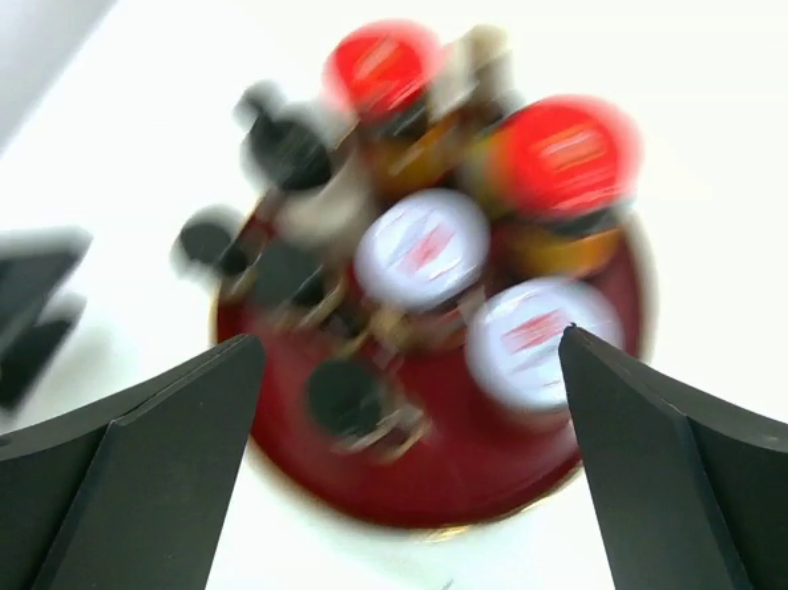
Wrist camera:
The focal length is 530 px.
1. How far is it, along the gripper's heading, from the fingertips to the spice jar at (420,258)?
Approximately 10.4 cm
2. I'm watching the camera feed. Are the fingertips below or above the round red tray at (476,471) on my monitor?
Above
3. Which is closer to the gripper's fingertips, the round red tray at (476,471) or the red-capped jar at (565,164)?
The red-capped jar
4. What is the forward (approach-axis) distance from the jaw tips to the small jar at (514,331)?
Approximately 5.9 cm
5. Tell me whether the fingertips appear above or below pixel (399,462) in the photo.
Above
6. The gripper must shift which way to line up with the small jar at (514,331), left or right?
Right
